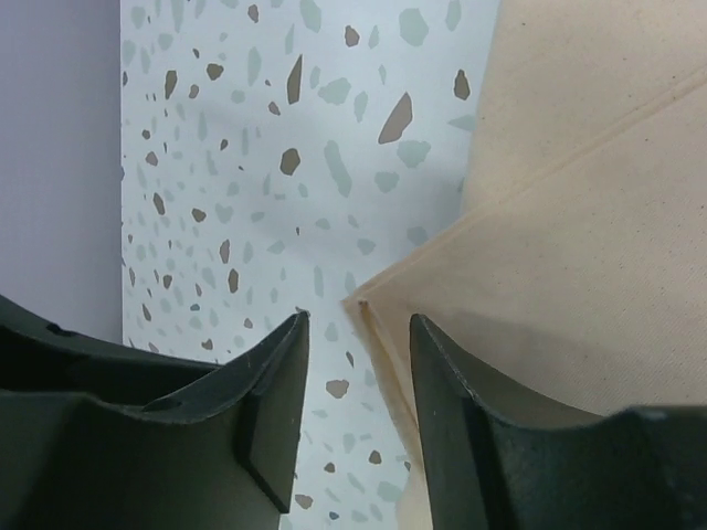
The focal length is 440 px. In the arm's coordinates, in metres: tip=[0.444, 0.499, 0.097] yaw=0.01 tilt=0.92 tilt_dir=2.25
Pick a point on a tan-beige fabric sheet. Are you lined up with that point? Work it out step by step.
Tan-beige fabric sheet: pixel (576, 253)
Spot straight below the gripper: (404, 306)
Error right in the image ~ 0.056 m
Error up in the image ~ 0.025 m
Image right, in the arm's axes = (cos(yaw), sin(yaw)) = (cos(0.01), sin(0.01)) = (1.000, 0.010)
Image up, in the arm's axes = (-sin(yaw), cos(yaw)) = (-0.010, 1.000)
Move = error right * image right + error up * image up = 0.056 * (1.000, 0.010) + 0.025 * (-0.010, 1.000) = (0.056, 0.026) m
Goal = tip + move = (0.444, 0.499) + (0.056, 0.026) = (0.500, 0.525) m
Distance to move = sqrt(0.056**2 + 0.026**2) = 0.062 m
Lined up (within 0.02 m)? 0.062 >= 0.02, so no
